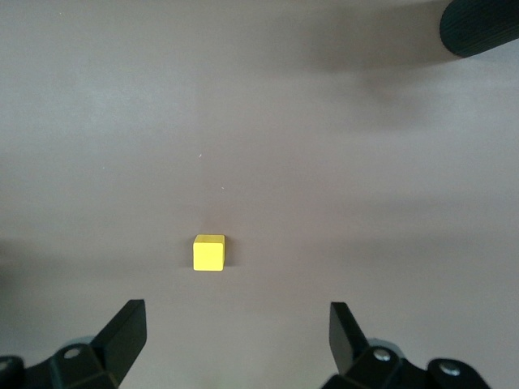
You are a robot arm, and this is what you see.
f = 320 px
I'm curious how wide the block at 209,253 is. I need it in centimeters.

roughly 5.3 cm

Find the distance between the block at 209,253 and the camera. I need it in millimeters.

roughly 526 mm

